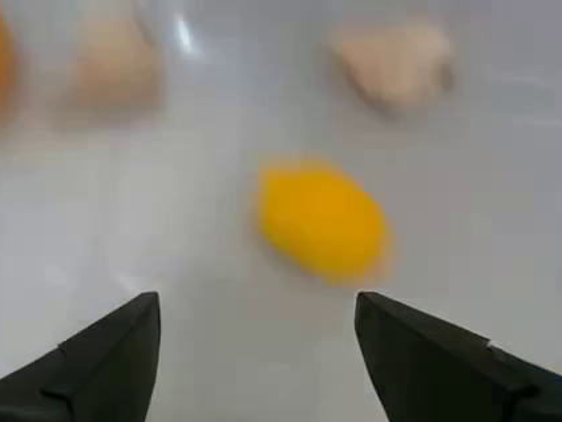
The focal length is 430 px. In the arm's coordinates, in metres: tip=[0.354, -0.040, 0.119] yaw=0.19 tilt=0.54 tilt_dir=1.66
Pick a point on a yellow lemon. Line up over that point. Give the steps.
Yellow lemon: at (323, 222)
Where the gripper would land: (224, 321)
Offset right in the picture ~ 0.043 m
Offset up in the picture ~ 0.044 m
Picture right, in the arm's axes = (cos(yaw), sin(yaw)) = (cos(0.19), sin(0.19)) = (0.982, 0.189)
Picture up, in the arm's axes = (-sin(yaw), cos(yaw)) = (-0.189, 0.982)
Move = offset right * picture right + offset up * picture up = 0.043 * (0.982, 0.189) + 0.044 * (-0.189, 0.982) = (0.034, 0.051) m
Target = tip + move = (0.354, -0.040) + (0.034, 0.051) = (0.388, 0.011) m
Distance to move = sqrt(0.034**2 + 0.051**2) = 0.061 m
Lined up to begin with (within 0.02 m)? 0.061 >= 0.02, so no
